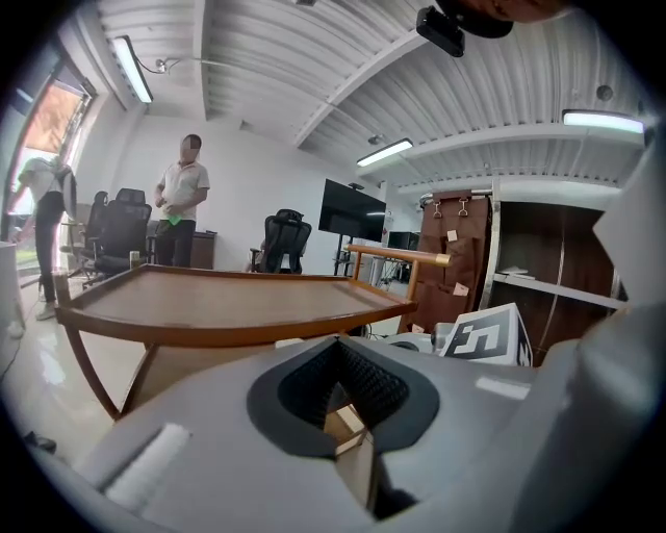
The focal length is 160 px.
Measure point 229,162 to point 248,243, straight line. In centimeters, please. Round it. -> 142 centimeters.
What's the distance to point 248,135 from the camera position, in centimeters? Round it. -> 212 centimeters.
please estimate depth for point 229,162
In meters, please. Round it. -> 2.05 meters.
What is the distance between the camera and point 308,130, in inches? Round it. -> 84 inches.
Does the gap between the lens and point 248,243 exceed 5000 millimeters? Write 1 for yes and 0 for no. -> 0
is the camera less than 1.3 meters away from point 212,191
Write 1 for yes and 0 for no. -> 0
